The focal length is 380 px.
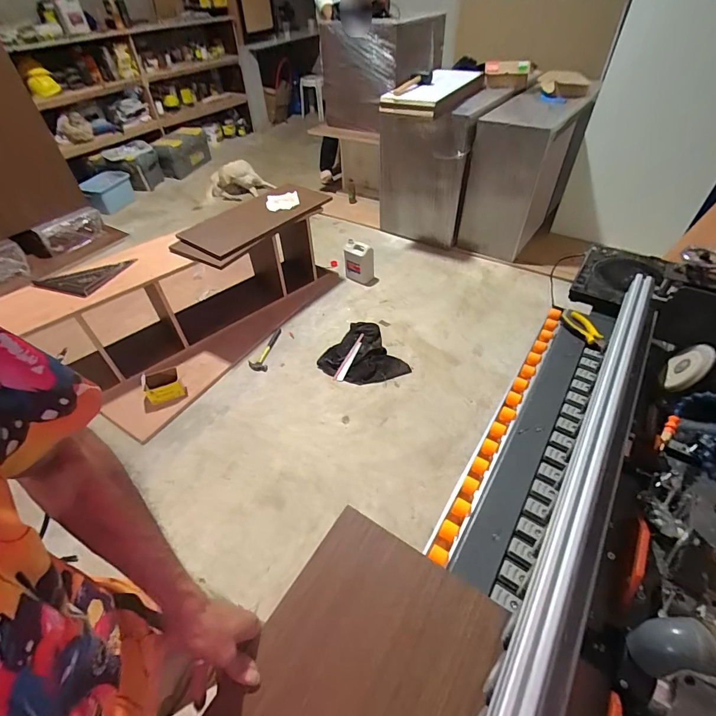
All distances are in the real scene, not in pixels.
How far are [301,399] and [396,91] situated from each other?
155.4cm

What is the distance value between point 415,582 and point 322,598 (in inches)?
5.07

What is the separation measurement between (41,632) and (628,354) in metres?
0.82

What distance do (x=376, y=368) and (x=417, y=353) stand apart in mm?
221

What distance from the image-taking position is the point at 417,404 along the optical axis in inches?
67.79

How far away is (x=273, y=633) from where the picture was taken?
50.1 cm

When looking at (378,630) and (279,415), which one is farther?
(279,415)

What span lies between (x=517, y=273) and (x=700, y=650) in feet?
7.10

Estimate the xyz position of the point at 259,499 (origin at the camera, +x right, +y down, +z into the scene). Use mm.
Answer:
(-377, 539, 1454)

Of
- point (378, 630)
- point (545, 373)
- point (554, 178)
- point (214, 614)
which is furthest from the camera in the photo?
point (554, 178)

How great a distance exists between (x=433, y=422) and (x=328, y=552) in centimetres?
118.5

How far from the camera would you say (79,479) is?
0.37m

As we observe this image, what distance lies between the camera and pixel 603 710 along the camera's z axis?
43.7 centimetres

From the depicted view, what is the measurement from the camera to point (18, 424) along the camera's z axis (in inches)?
10.30

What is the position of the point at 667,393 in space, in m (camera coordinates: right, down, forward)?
(0.581, 0.067, 0.715)

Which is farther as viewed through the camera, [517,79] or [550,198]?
[550,198]

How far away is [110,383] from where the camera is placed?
1.74 metres

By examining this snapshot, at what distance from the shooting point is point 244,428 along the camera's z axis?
164.9 centimetres

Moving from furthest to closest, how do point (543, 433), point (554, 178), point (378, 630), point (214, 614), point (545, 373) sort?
point (554, 178) → point (545, 373) → point (543, 433) → point (378, 630) → point (214, 614)

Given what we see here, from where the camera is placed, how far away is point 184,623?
43.4 centimetres

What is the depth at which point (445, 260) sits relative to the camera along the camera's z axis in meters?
2.40

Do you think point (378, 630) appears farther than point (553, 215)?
No

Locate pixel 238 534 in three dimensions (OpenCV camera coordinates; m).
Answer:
(-0.429, 0.635, 1.369)
